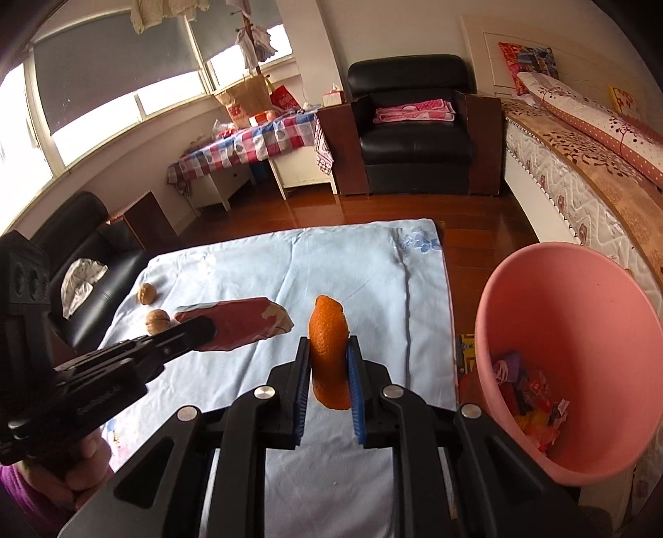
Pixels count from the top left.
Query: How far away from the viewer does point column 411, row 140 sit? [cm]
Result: about 106.1 centimeters
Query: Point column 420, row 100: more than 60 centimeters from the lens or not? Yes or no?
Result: yes
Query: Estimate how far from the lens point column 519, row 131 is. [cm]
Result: about 69.8 centimeters
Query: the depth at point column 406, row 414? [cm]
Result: about 6.8 centimeters
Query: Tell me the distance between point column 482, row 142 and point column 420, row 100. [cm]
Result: about 55.0 centimeters
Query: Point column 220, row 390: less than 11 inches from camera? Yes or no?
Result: yes
